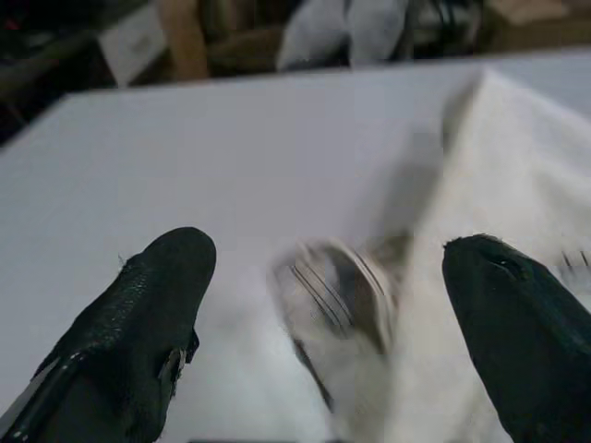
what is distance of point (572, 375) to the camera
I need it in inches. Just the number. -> 2.4
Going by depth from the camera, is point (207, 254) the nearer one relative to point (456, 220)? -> Yes.
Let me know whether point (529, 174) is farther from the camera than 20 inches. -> No.
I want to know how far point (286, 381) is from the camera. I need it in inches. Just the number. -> 7.6
